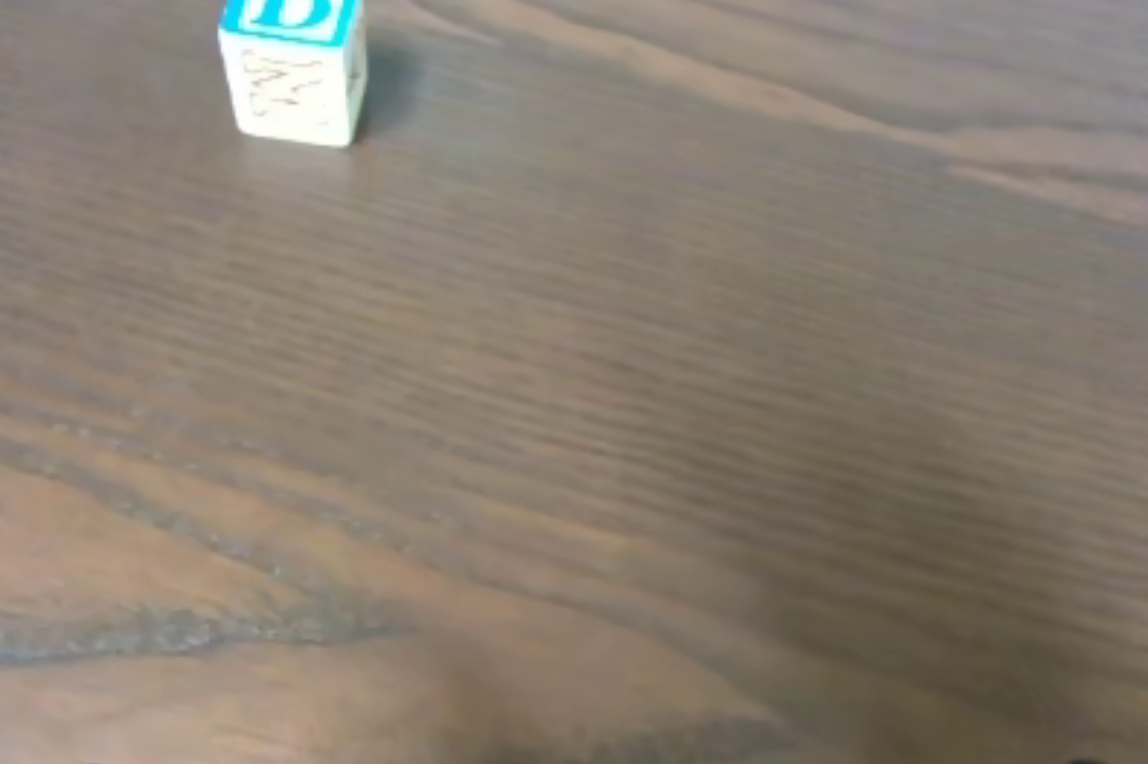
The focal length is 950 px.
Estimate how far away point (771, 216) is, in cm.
25.9
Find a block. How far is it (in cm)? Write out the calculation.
Location: (294, 21)
Endpoints: (225, 62), (364, 62)
Span in pixels = 364 − 225 = 139 px
Physical span ≈ 3.3 cm
Distance = focal length × physical span / span in pixels = 950 × 3.3 / 139 = 22.6 cm
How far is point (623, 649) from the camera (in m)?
0.194
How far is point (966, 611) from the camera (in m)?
0.209
